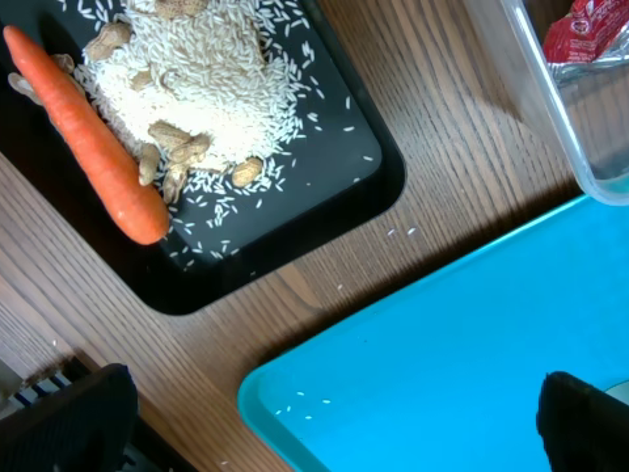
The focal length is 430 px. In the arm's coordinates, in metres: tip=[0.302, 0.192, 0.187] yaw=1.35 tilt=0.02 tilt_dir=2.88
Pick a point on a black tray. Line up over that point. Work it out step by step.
Black tray: at (341, 188)
Where the gripper would land: (337, 160)
Error right in the image ~ 0.002 m
Error up in the image ~ -0.019 m
Image right, in the arm's axes = (cos(yaw), sin(yaw)) = (cos(1.35), sin(1.35)) = (0.219, 0.976)
Image up, in the arm's axes = (-sin(yaw), cos(yaw)) = (-0.976, 0.219)
Move = error right * image right + error up * image up = 0.002 * (0.219, 0.976) + (-0.019) * (-0.976, 0.219) = (0.019, -0.002) m
Goal = tip + move = (0.302, 0.192) + (0.019, -0.002) = (0.321, 0.190) m
Distance to move = sqrt(0.019**2 + (-0.002)**2) = 0.019 m
Lined up before moving (within 0.02 m)? 0.019 < 0.02, so yes
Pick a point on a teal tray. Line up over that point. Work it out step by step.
Teal tray: at (606, 295)
Where the gripper would land: (337, 160)
Error right in the image ~ 0.198 m
Error up in the image ~ -0.099 m
Image right, in the arm's axes = (cos(yaw), sin(yaw)) = (cos(1.35), sin(1.35)) = (0.219, 0.976)
Image up, in the arm's axes = (-sin(yaw), cos(yaw)) = (-0.976, 0.219)
Move = error right * image right + error up * image up = 0.198 * (0.219, 0.976) + (-0.099) * (-0.976, 0.219) = (0.140, 0.172) m
Goal = tip + move = (0.302, 0.192) + (0.140, 0.172) = (0.442, 0.364) m
Distance to move = sqrt(0.140**2 + 0.172**2) = 0.222 m
Lined up before moving (within 0.02 m)? 0.222 >= 0.02, so no
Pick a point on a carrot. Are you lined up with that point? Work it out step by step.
Carrot: at (134, 203)
Where the gripper would land: (337, 160)
Error right in the image ~ -0.123 m
Error up in the image ~ -0.020 m
Image right, in the arm's axes = (cos(yaw), sin(yaw)) = (cos(1.35), sin(1.35)) = (0.219, 0.976)
Image up, in the arm's axes = (-sin(yaw), cos(yaw)) = (-0.976, 0.219)
Move = error right * image right + error up * image up = -0.123 * (0.219, 0.976) + (-0.020) * (-0.976, 0.219) = (-0.007, -0.124) m
Goal = tip + move = (0.302, 0.192) + (-0.007, -0.124) = (0.295, 0.068) m
Distance to move = sqrt((-0.007)**2 + (-0.124)**2) = 0.124 m
Lined up (within 0.02 m)? 0.124 >= 0.02, so no
